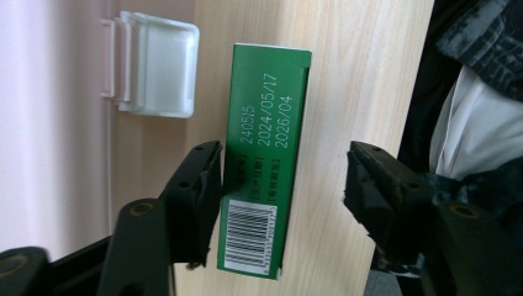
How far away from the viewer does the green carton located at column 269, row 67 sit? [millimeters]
Roughly 78 millimeters from the viewpoint.
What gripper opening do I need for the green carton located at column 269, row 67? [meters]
Maybe 0.024 meters.
